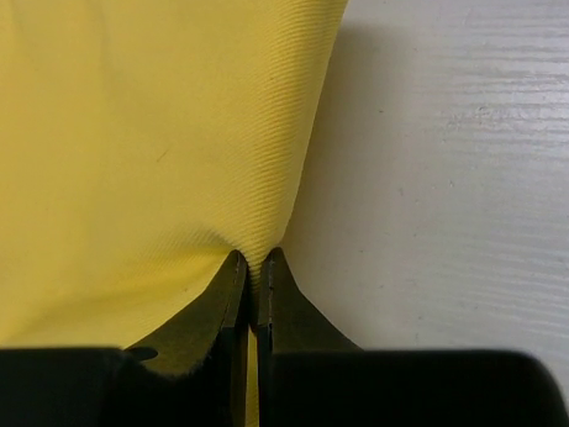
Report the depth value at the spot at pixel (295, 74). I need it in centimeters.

roughly 14.3 centimetres

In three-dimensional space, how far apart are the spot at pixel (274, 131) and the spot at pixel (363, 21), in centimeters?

roughly 10.8 centimetres

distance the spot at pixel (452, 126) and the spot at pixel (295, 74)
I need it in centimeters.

roughly 8.7 centimetres

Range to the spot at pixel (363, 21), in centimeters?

roughly 22.0 centimetres

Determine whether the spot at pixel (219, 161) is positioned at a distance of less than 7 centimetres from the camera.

no

